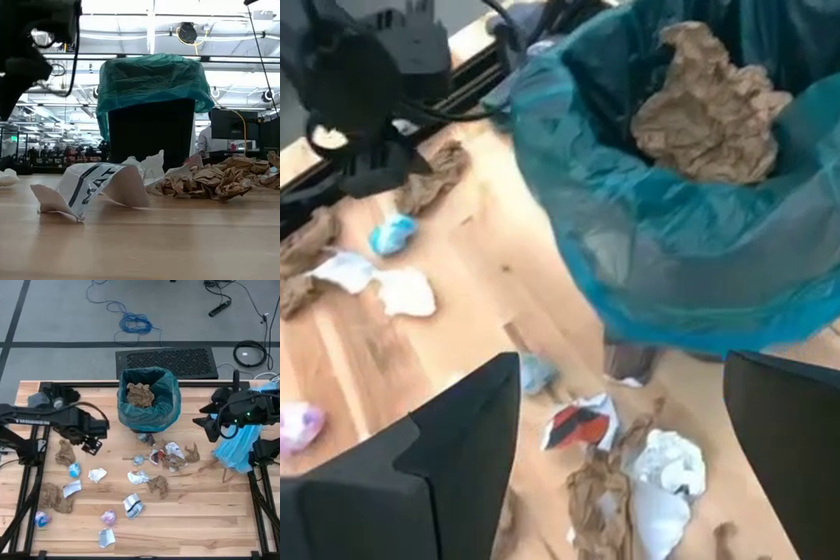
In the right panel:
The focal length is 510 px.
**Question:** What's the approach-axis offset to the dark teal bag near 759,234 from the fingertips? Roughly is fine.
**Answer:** 13 centimetres

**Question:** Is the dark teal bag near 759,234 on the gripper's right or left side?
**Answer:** Right

